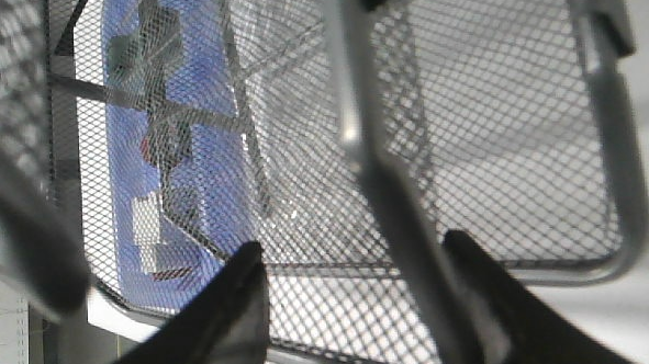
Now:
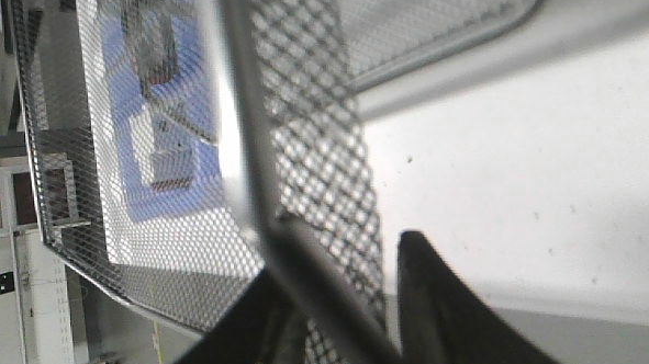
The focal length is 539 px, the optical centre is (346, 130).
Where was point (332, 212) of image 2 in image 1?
out of view
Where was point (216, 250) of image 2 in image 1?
out of view
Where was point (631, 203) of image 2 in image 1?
out of view
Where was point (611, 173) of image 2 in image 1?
out of view
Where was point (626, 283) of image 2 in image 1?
out of view
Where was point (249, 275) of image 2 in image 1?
out of view
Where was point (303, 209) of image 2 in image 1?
out of view
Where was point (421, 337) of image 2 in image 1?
on the gripper
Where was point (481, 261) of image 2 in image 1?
out of view
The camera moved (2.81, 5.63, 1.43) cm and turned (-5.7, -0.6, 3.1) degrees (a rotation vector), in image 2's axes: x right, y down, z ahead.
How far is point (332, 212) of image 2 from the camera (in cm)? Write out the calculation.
Same point in image 1: out of view, so can't triangulate
Estimated depth: about 13.9 cm
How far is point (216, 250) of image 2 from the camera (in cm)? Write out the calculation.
Same point in image 1: out of view, so can't triangulate
Estimated depth: about 24.9 cm
